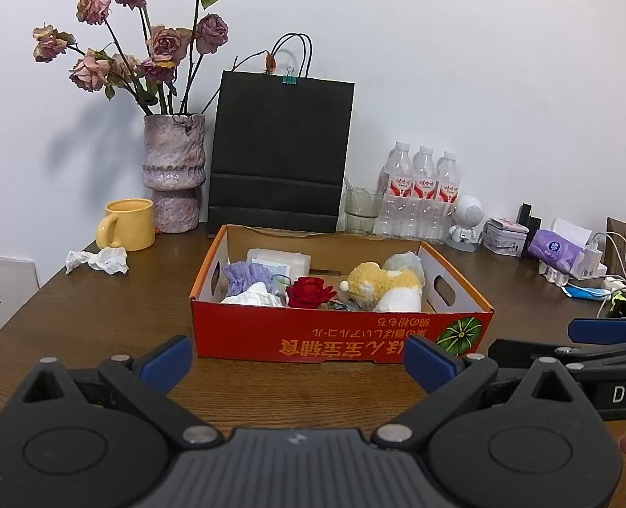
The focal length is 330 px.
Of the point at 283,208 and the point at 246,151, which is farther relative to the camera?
the point at 283,208

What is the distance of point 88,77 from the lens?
385 millimetres

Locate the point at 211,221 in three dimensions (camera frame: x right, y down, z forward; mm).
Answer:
(-198, -64, 630)

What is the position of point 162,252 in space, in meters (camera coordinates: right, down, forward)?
(-0.268, -0.002, 0.552)

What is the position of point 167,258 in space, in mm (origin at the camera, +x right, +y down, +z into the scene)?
(-250, 7, 535)

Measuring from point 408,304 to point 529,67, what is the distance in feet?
2.649

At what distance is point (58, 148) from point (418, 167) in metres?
0.893

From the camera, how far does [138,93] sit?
1.659 ft

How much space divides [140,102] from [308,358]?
53.2 centimetres

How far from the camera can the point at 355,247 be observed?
1.761 ft

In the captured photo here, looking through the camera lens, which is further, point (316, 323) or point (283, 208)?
point (283, 208)

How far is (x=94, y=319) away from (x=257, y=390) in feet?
0.758

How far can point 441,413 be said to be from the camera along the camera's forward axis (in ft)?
0.216

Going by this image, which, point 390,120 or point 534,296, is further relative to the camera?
point 390,120

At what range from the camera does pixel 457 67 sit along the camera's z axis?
0.667m

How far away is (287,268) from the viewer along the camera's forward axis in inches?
17.86

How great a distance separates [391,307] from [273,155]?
37.4 centimetres

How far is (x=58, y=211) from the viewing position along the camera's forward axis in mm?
686

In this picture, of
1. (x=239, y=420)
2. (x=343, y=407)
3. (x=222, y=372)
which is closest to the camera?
(x=239, y=420)

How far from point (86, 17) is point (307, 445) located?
2.189 feet

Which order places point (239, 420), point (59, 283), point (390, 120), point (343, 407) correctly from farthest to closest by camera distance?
point (390, 120) > point (59, 283) > point (343, 407) > point (239, 420)

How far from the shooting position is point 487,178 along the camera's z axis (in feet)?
2.585

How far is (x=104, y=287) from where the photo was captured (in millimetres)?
415
